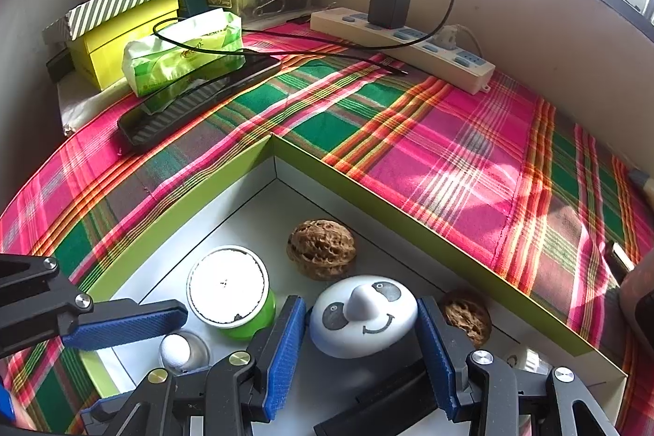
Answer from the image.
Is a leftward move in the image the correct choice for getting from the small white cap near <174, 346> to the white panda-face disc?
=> No
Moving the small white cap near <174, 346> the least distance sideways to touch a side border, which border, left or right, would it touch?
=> Left
